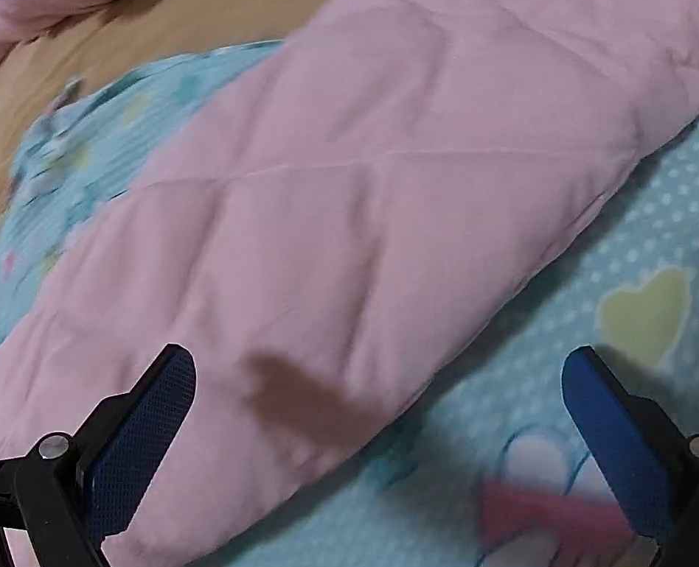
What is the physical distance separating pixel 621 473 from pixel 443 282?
0.07 metres

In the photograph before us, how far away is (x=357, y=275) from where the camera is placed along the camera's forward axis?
0.12 metres

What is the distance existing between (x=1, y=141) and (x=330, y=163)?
61.2 centimetres

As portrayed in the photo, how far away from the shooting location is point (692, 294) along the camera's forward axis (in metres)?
0.10

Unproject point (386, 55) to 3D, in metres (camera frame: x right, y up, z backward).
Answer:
(0.012, 0.076, -0.138)

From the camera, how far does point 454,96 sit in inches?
4.79

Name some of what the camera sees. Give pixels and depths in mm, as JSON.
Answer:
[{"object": "outstretched sleeve", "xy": [420, 155], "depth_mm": 123}]

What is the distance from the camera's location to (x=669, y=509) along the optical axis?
0.06 m

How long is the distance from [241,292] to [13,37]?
0.94 metres

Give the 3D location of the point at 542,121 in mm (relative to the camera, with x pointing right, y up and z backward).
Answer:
(52, 43, -107)

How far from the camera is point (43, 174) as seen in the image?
29.6cm

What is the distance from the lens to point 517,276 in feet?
0.36

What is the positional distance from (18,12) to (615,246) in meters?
0.72

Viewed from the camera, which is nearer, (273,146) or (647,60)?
(647,60)

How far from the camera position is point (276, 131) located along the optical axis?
0.519 feet

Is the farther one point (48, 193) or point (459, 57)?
point (48, 193)

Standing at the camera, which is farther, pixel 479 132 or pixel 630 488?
pixel 479 132

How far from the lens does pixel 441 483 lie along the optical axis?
124mm
